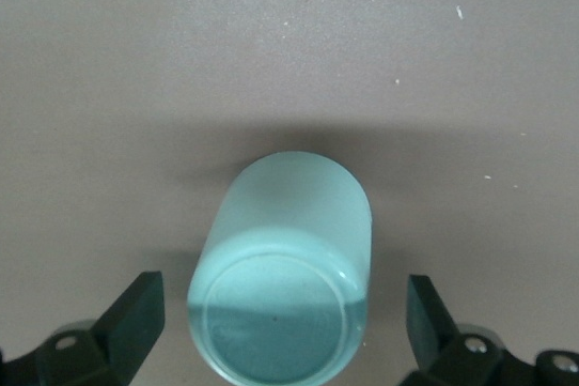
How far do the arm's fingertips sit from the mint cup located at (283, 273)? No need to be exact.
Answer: 4 centimeters
